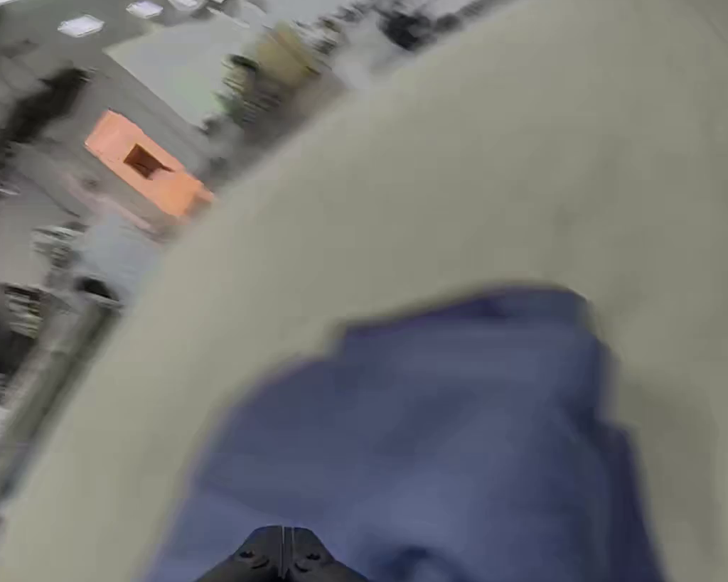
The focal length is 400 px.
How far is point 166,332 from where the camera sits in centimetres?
54.5

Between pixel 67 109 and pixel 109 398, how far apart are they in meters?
8.23

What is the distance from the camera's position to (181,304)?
1.935 feet

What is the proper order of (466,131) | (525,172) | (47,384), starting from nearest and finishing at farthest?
(525,172) → (466,131) → (47,384)

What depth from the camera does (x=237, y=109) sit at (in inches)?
271.06

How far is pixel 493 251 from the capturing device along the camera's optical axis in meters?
0.23

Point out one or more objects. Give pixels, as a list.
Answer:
- green cloth [630,149]
- blue short-sleeved shirt [445,443]

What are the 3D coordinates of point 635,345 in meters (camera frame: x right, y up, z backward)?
(0.114, -0.017, -0.147)

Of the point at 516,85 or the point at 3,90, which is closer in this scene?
the point at 516,85

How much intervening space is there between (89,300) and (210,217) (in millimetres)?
1392

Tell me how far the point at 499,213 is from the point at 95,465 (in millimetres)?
529

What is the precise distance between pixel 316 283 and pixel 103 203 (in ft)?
27.28

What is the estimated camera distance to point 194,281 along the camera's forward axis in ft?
2.05

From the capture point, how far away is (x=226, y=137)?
22.765ft

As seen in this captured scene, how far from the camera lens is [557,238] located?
202 mm

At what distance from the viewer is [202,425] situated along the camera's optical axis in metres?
0.30

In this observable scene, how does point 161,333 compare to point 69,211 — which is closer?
point 161,333

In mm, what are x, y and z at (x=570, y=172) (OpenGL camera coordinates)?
(128, 75, -228)
